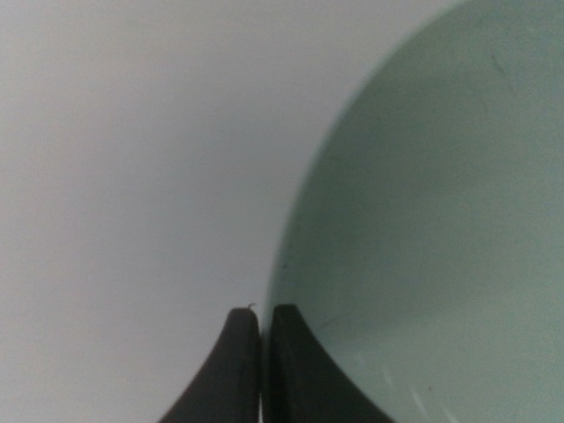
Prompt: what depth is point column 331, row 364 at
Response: 9.1 cm

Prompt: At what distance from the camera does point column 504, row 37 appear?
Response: 16.2 cm

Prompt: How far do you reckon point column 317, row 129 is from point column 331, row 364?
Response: 22.7 cm

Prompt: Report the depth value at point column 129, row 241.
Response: 26.6 cm

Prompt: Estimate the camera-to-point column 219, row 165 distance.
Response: 28.6 cm

